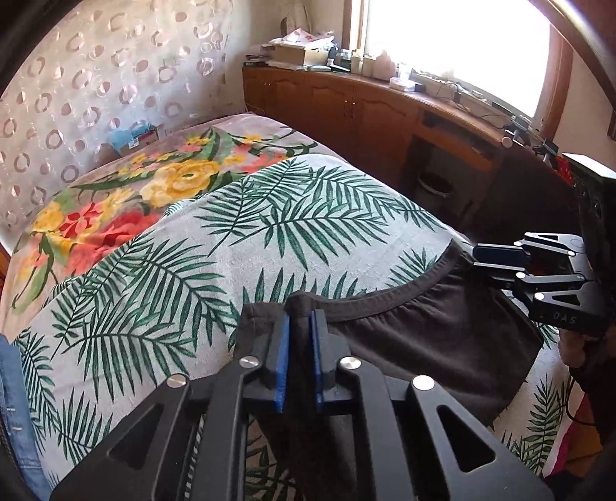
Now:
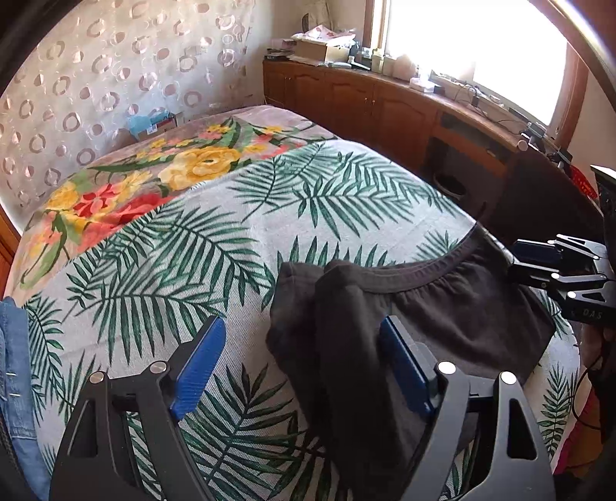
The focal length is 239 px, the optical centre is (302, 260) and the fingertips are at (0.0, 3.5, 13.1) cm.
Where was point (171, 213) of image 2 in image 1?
[142, 247]
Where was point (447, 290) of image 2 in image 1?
[420, 313]
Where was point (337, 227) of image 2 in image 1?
[305, 256]
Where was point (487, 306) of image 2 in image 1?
[465, 327]
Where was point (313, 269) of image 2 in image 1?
[276, 307]
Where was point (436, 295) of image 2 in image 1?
[407, 319]
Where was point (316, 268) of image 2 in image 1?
[279, 306]
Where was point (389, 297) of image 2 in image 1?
[348, 325]
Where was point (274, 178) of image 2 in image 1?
[242, 203]
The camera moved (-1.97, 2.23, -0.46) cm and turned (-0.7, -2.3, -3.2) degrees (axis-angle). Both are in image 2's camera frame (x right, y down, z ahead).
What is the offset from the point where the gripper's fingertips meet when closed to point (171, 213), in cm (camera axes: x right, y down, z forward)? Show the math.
Same point in image 1: (142, 247)
Lens distortion: too large to triangulate
Depth by eye ≈ 20.7 cm
Right of the camera ≈ -12.9 cm
Down from the camera ≈ -4.6 cm
From the fingertips = (right, down, depth) - fingertips = (-12.9, -4.6, 20.7) - (0.0, 3.5, 13.1) = (-12.9, -8.1, 7.6) cm
Between the fingers? no
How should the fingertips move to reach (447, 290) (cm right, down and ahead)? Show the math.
Same point in image 1: (420, 313)
Lens distortion: too large to triangulate
Depth by eye ≈ 15.1 cm
Right of the camera ≈ 10.6 cm
Down from the camera ≈ 2.2 cm
From the fingertips = (right, down, depth) - fingertips = (10.6, 2.2, 15.1) - (0.0, 3.5, 13.1) = (10.6, -1.3, 2.0) cm
Between the fingers? no
